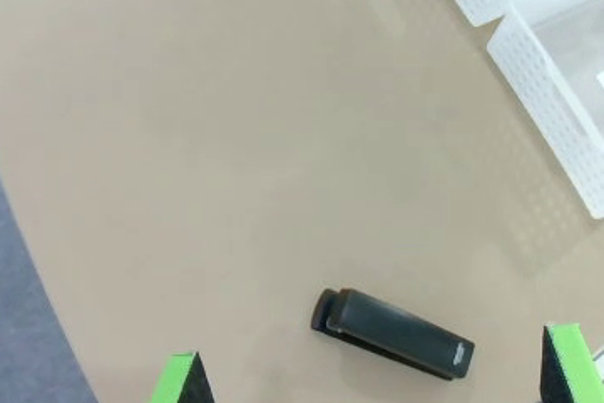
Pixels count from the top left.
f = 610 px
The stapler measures 3.6 centimetres across.
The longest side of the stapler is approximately 12.4 centimetres.
